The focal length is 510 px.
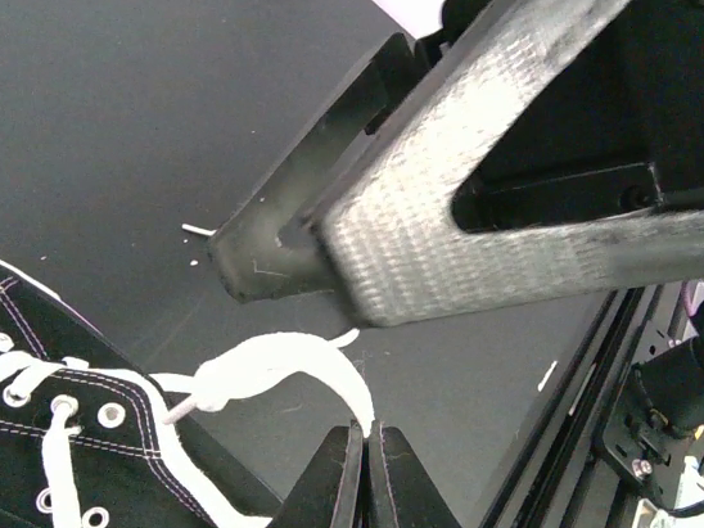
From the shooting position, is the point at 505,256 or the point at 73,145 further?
the point at 73,145

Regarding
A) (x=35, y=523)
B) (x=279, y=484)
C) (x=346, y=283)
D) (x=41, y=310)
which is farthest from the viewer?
(x=279, y=484)

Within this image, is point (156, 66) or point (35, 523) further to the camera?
point (156, 66)

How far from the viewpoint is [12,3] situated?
383 mm

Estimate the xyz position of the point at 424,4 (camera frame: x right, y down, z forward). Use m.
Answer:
(0.105, -0.373, 0.726)

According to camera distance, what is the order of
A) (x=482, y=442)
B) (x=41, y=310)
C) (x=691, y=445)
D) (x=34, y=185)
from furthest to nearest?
(x=691, y=445) → (x=482, y=442) → (x=34, y=185) → (x=41, y=310)

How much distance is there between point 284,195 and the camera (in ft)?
0.361

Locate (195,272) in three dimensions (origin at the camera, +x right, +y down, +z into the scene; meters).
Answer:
(-0.096, 0.006, 0.309)

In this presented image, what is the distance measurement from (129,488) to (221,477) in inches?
1.43

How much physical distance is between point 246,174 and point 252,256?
0.290 meters

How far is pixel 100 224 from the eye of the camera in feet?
0.984

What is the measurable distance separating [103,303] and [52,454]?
10.6cm

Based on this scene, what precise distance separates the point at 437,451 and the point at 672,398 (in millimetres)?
215

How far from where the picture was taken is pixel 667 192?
0.075 meters

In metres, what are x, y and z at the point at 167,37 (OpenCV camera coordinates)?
(-0.161, -0.197, 0.444)

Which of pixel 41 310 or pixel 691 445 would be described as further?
pixel 691 445

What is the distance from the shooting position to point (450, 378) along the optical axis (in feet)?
1.141

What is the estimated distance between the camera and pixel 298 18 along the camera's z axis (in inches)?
22.81

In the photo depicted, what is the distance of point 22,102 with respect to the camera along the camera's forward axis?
1.085ft

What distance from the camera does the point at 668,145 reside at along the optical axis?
0.239 feet

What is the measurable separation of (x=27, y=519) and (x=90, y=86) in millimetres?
298

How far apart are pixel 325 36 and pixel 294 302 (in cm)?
38.1

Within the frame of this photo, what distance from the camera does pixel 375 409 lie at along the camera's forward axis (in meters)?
0.306
